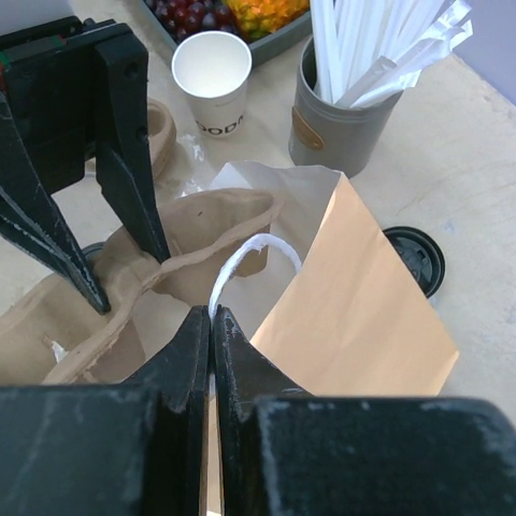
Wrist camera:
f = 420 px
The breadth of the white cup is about 8.0 centimetres.
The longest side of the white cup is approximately 11.4 centimetres.
